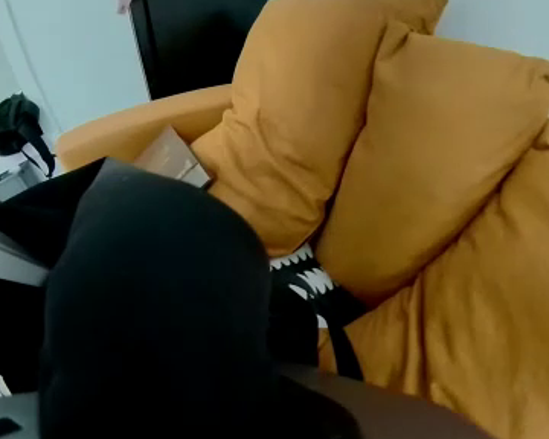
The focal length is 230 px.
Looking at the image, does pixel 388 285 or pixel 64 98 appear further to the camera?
pixel 64 98

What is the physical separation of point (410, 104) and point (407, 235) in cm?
13.1

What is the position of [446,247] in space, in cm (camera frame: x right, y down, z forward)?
(18.0, 2.6, 21.9)

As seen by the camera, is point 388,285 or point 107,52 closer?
point 388,285

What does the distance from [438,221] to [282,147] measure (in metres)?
0.226

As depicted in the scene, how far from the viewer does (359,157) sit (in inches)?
10.68

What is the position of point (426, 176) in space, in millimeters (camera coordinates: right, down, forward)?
(146, -42, 208)

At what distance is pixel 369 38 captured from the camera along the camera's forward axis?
0.805 feet

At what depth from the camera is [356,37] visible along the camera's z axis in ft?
0.835

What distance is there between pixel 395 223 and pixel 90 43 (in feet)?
4.515

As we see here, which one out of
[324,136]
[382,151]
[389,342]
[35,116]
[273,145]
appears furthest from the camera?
[35,116]

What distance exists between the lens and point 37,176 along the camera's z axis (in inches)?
35.63

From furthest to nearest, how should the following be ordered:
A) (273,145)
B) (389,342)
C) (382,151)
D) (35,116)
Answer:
(35,116) → (273,145) → (382,151) → (389,342)

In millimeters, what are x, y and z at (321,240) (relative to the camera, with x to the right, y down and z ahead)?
(72, 31, 356)

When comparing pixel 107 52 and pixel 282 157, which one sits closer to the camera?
pixel 282 157

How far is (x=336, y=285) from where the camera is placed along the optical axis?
0.336 m

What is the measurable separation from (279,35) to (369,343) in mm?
453

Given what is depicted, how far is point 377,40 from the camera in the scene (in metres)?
0.241

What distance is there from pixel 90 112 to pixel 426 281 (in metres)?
1.462

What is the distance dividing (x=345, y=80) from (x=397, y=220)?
0.601ft

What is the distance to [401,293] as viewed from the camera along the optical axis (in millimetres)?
245

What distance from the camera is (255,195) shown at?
1.175ft

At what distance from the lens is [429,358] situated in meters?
0.167
